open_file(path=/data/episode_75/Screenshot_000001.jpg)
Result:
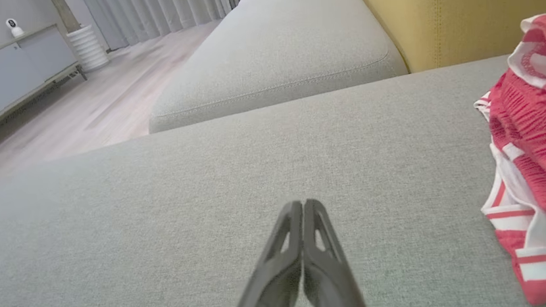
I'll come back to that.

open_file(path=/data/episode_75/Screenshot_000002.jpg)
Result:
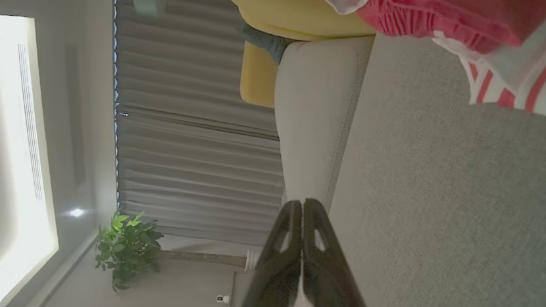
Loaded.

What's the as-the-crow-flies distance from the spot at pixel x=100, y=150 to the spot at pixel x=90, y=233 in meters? Roughly 1.1 meters.
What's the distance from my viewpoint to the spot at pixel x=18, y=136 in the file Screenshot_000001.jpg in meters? It's roughly 2.2 meters from the lens.
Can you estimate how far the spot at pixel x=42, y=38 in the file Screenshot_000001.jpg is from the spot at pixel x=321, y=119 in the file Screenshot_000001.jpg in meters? 3.1 meters
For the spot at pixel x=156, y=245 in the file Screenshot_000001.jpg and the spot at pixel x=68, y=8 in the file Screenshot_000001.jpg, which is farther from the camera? My answer is the spot at pixel x=68, y=8 in the file Screenshot_000001.jpg.
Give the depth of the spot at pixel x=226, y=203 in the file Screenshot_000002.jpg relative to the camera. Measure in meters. The depth is 4.3 meters.
